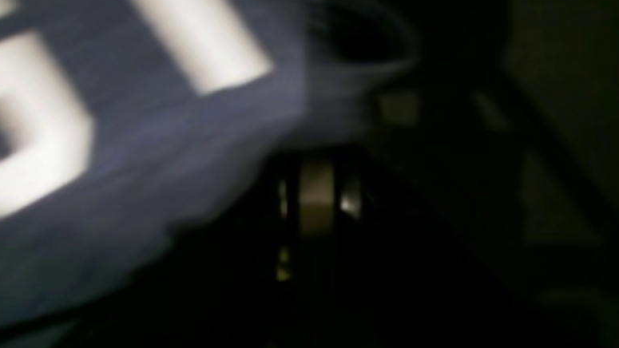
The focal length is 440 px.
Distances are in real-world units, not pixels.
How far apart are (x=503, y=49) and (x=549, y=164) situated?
0.108 ft

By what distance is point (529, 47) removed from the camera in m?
0.111

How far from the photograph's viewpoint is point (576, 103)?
11.1 centimetres

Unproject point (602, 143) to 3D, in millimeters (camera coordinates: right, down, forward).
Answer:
(77, -8, 112)

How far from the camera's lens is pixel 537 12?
0.359 ft

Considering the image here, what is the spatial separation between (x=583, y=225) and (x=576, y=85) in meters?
0.037

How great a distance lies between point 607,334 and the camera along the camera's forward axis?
0.388 feet

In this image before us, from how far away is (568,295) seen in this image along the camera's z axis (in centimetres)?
11.8

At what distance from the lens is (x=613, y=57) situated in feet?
0.358

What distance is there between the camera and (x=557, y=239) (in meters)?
0.116

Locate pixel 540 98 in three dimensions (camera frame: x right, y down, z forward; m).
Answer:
(0.060, -0.020, 0.112)

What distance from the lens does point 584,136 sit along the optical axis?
112 mm

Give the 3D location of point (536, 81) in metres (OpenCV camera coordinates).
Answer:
(0.059, -0.024, 0.112)

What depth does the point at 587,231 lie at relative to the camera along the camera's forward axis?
4.53 inches
